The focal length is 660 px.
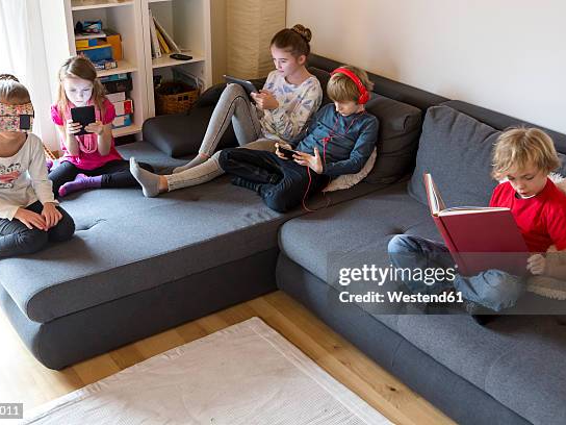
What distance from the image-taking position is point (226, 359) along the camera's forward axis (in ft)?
8.12

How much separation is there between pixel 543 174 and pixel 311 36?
5.73 feet

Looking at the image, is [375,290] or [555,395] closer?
[555,395]

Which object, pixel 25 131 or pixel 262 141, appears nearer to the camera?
pixel 25 131

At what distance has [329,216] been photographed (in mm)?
2737

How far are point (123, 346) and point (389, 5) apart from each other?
80.3 inches

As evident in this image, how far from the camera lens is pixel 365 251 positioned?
249 centimetres

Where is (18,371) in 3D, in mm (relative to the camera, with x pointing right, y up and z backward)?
(-964, -578, -2395)

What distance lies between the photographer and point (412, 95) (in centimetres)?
311

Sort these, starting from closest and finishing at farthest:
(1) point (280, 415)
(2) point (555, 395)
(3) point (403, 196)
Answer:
(2) point (555, 395)
(1) point (280, 415)
(3) point (403, 196)

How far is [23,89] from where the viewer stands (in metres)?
2.39

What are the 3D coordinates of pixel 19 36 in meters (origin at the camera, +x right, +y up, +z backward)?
(-1.37, 0.91, -3.42)

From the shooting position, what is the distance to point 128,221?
2.63m

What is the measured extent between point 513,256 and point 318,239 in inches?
28.8

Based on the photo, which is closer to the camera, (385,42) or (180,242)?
(180,242)

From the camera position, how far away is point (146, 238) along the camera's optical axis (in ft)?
8.25

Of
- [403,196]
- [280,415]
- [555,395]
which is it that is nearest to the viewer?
[555,395]

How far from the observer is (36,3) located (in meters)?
3.42

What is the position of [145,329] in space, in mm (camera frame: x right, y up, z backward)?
(-529, -449, -2535)

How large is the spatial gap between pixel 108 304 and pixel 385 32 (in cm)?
193

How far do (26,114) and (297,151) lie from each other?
1.13 m

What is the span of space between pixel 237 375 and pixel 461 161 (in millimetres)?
1209

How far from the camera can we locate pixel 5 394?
2289 millimetres
